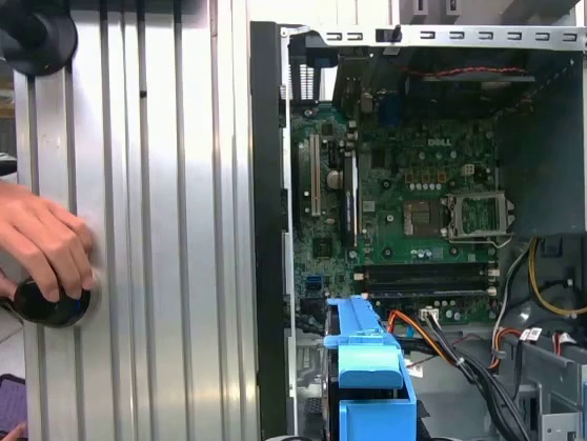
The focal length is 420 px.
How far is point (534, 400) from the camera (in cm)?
48.2
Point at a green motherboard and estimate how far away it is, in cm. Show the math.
Position in the image: (412, 163)
Edge pixels: (390, 307), (398, 126)
Size in the image = sqrt((398 - 390)^2 + (307 - 126)^2) = 181 px
Real size: about 20.2 cm
Depth = focal length * real size / size in the image = 420 * 20.2 / 181 = 46.9 cm
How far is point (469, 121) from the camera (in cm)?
47.0
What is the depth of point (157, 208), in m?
0.47
